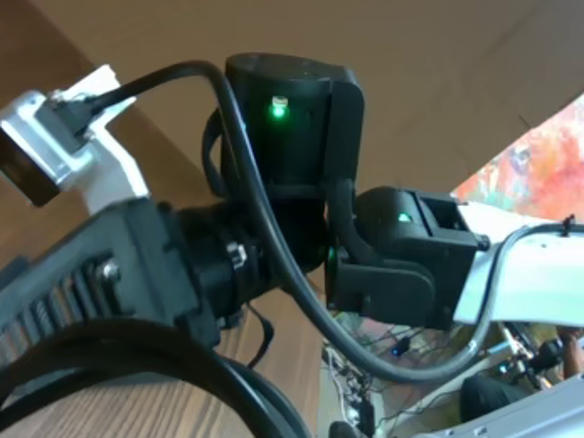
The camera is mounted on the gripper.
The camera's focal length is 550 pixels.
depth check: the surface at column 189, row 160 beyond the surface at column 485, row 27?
yes
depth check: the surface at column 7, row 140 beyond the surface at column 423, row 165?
no
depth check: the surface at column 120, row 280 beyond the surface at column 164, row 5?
no
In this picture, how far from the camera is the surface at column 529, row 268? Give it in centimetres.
30 cm
